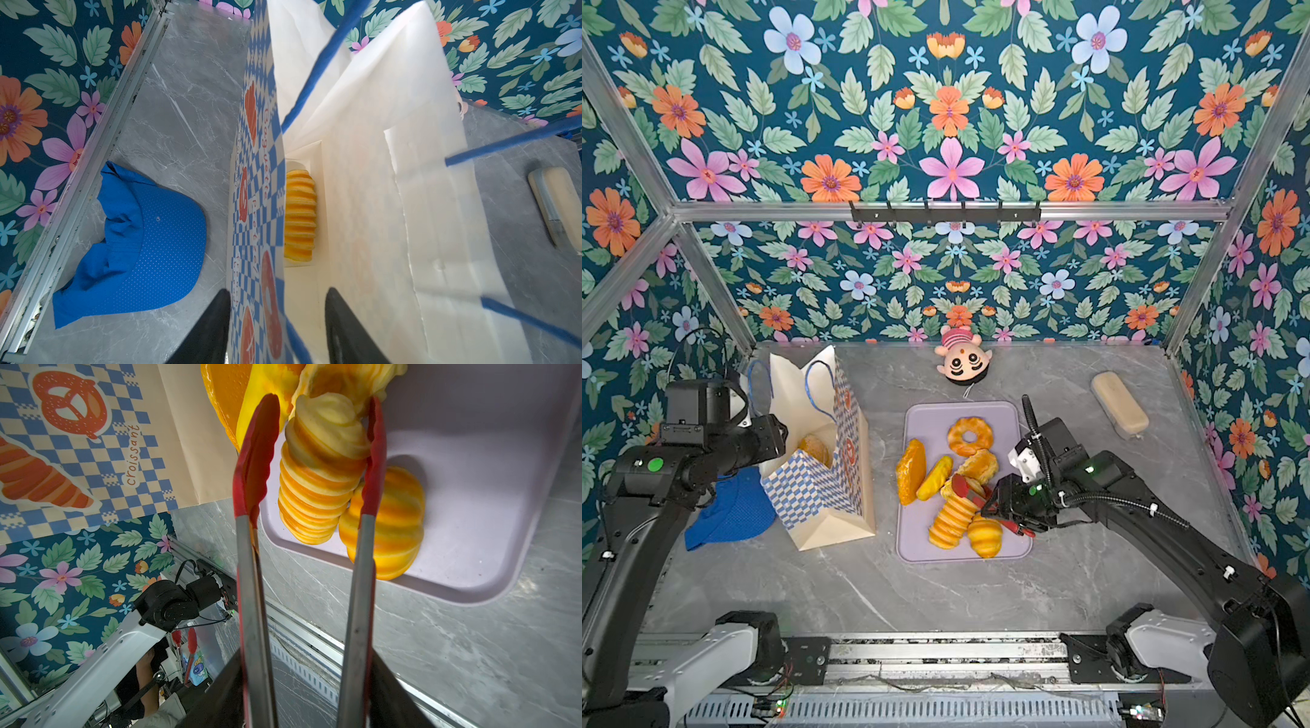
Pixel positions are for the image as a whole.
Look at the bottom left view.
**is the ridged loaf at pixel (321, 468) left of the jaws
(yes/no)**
no

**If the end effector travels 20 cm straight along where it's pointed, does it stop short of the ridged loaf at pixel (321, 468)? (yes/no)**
no

